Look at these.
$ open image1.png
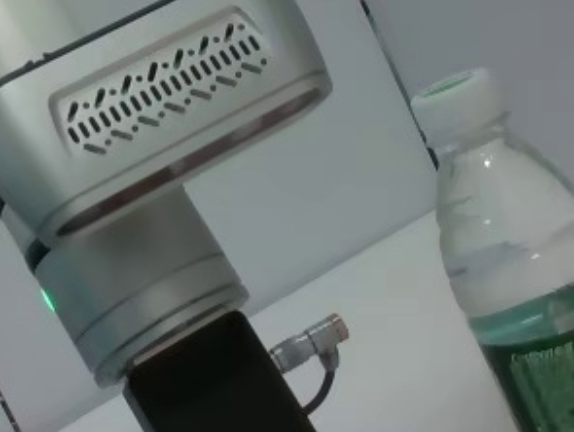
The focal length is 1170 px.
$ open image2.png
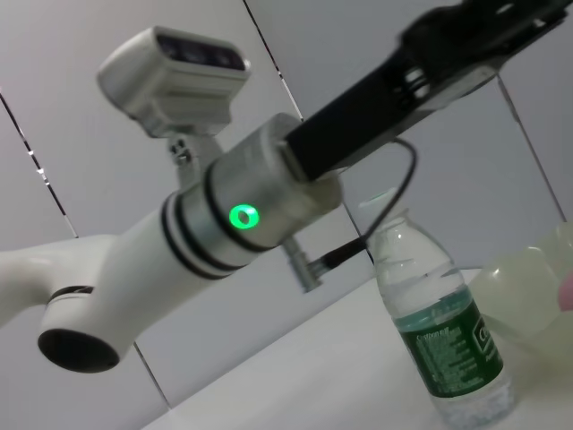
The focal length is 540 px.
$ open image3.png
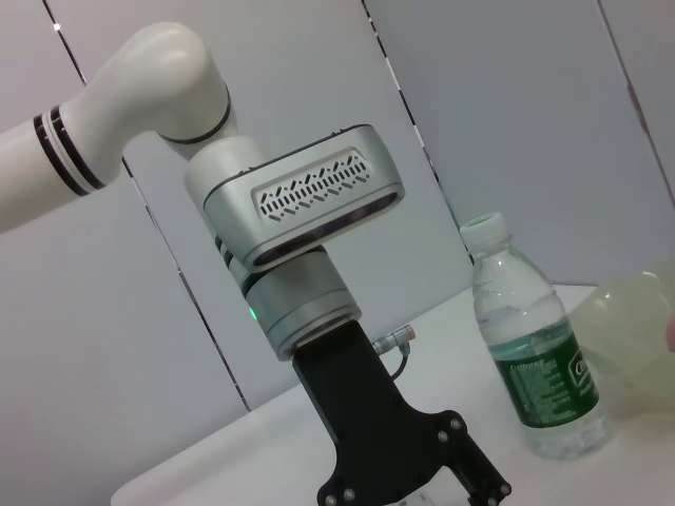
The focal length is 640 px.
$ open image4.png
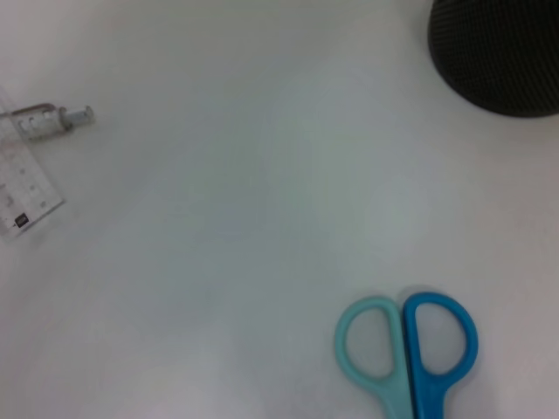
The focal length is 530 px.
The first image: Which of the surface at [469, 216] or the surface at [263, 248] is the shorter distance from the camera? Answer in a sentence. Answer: Checking the surface at [469, 216] against the surface at [263, 248], the one with less depth is the surface at [469, 216].
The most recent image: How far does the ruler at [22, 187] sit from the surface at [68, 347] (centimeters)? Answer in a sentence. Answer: The ruler at [22, 187] lies at a distance from the surface at [68, 347] of about 7.0 cm.
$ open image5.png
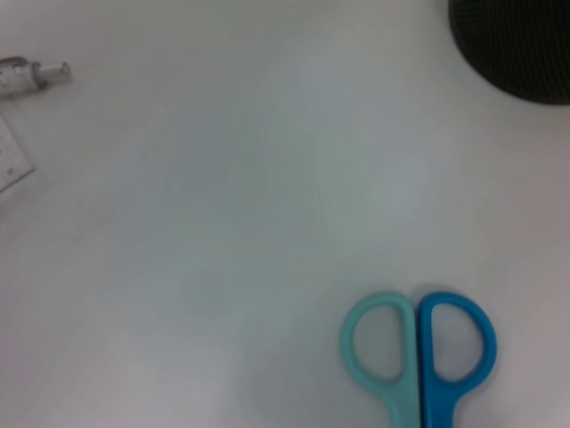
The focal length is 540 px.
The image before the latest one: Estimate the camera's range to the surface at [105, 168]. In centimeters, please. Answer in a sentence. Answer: Judging by eye, the surface at [105, 168] is 23.5 cm from the camera.
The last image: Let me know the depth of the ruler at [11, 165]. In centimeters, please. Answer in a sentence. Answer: Along the camera's viewing axis, the ruler at [11, 165] is 19.7 cm out.
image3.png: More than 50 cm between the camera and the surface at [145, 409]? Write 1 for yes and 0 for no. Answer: 1
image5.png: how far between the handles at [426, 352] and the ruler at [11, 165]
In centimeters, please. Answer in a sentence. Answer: The 3D distance between the handles at [426, 352] and the ruler at [11, 165] comes to 16.1 cm.
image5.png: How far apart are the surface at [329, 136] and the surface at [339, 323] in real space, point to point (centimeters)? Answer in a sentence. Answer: The estimated distance from the surface at [339, 323] to the surface at [329, 136] is 7.0 cm.
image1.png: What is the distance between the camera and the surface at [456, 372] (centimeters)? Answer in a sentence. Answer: From where the picture was taken, the surface at [456, 372] is about 66.6 cm away.
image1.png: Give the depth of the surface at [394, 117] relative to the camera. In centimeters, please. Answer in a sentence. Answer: The camera is separated from the surface at [394, 117] by 98.6 cm.
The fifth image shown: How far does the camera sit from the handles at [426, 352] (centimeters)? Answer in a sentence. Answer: The z-distance from the camera to the handles at [426, 352] is 18.2 cm.
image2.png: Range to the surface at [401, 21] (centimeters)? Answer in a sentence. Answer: The surface at [401, 21] is at a depth of 64.3 cm.
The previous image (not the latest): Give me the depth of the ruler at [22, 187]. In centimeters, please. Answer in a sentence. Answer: The ruler at [22, 187] sits 22.3 cm from the camera.
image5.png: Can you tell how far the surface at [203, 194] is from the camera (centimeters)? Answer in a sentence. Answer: The range from the camera to the surface at [203, 194] is 20.5 cm.
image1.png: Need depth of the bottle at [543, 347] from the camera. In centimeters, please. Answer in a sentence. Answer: The camera depth at the bottle at [543, 347] is 44.6 cm.
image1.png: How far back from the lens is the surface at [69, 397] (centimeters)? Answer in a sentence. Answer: The camera sees the surface at [69, 397] at a depth of 88.9 cm.
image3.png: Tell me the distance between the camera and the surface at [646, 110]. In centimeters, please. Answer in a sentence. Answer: The estimated depth of the surface at [646, 110] from the camera is 59.1 cm.
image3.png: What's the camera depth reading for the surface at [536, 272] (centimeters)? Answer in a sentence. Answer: The distance from the camera to the surface at [536, 272] comes out to 44.5 cm.
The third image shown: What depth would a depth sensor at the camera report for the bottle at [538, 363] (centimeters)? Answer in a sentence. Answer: The distance from the camera to the bottle at [538, 363] comes out to 43.5 cm.
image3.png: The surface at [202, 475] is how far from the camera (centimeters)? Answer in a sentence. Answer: The surface at [202, 475] is at a depth of 72.6 cm.
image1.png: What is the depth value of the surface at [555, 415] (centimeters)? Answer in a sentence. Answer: The camera depth at the surface at [555, 415] is 45.4 cm.
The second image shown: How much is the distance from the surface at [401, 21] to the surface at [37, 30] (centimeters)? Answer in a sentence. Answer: The surface at [37, 30] lies at a distance from the surface at [401, 21] of about 51.3 cm.
